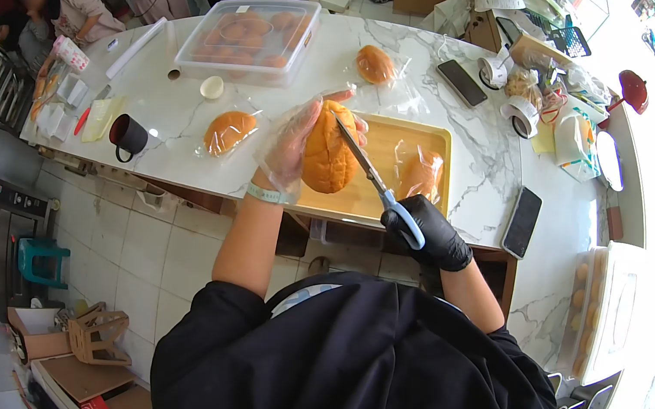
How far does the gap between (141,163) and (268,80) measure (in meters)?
0.404

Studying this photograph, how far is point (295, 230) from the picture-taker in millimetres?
1165

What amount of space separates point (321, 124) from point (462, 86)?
50.5 cm

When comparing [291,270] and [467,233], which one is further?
[291,270]

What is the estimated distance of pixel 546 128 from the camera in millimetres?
542

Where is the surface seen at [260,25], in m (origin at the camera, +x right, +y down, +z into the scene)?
(-0.192, -0.499, 0.611)

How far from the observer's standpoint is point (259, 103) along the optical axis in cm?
59.3

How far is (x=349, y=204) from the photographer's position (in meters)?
0.528

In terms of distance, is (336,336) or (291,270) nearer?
(336,336)

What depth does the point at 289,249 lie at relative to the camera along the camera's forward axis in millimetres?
1012

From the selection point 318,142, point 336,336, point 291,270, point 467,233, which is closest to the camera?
point 336,336

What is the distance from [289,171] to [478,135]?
48.3cm

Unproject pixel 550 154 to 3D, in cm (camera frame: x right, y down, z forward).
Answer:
(61.1, -12.9, 53.1)

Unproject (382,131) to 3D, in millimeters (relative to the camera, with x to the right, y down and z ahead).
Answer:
(122, -162, 566)

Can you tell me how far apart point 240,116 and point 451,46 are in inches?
24.12

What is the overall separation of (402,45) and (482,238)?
53.9 cm

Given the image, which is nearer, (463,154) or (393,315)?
(393,315)

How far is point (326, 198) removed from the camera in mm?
528

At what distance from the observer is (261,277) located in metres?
0.380

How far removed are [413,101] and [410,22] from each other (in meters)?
1.718

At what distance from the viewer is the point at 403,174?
50.1cm

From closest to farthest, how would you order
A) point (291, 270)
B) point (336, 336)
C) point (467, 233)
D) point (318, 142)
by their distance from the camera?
point (336, 336), point (318, 142), point (467, 233), point (291, 270)

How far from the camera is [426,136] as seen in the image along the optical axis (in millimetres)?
555
